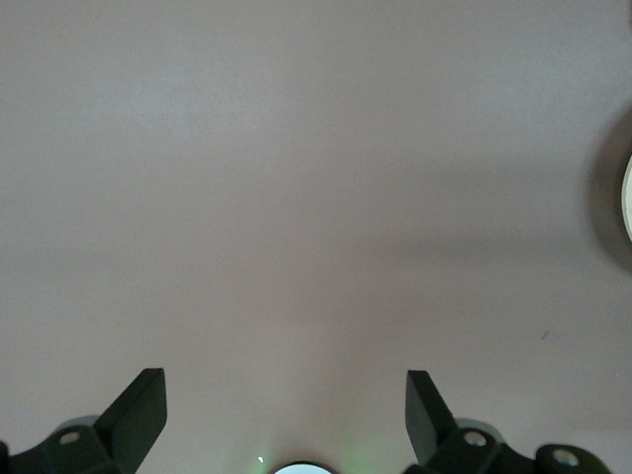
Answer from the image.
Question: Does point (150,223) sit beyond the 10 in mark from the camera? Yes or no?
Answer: yes

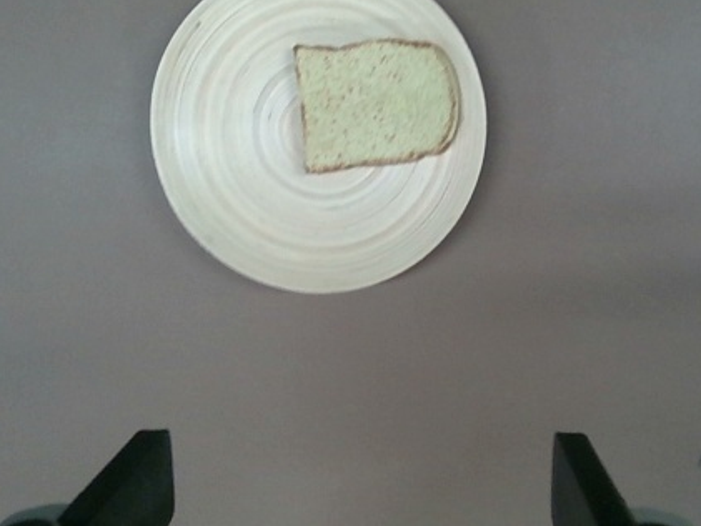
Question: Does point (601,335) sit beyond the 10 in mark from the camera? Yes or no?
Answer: yes

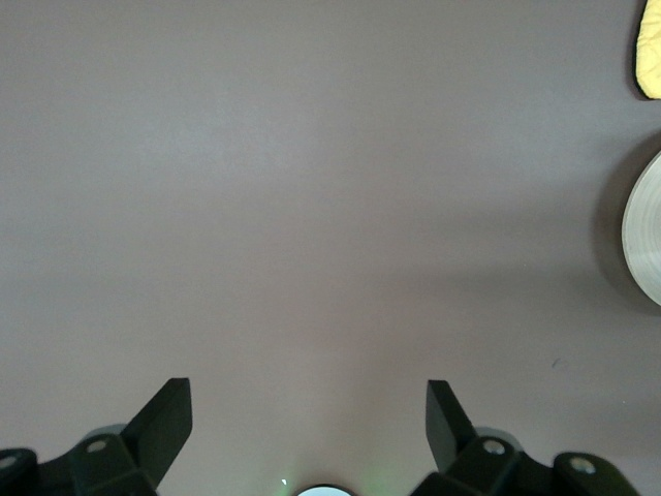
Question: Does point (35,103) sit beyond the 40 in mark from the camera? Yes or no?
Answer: no

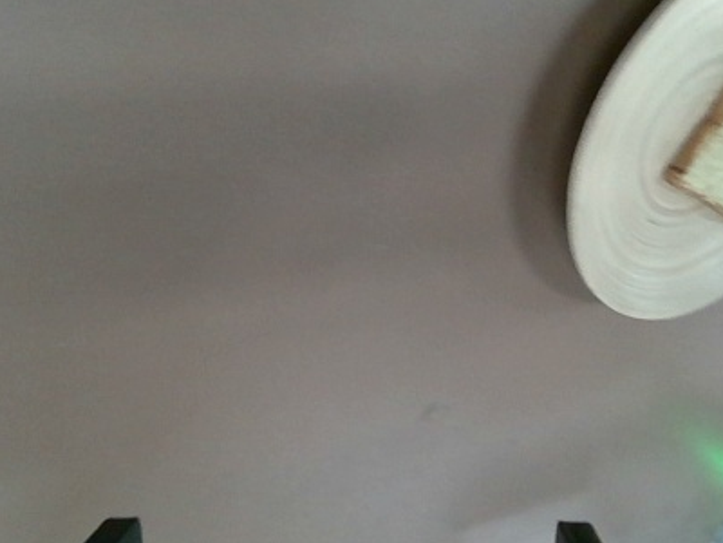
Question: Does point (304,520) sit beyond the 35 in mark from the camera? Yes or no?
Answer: no

